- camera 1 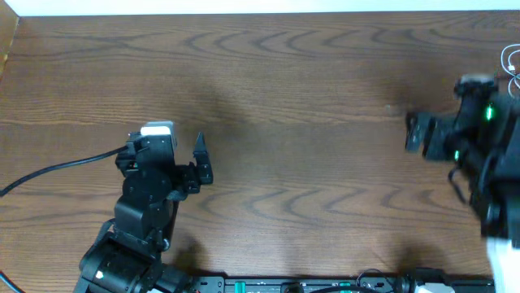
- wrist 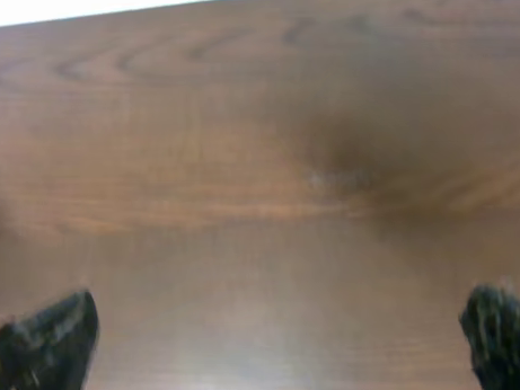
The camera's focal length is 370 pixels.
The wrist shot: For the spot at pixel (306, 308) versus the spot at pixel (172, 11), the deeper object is the spot at pixel (172, 11).
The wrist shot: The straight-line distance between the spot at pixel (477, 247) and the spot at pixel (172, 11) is 51.5 centimetres.
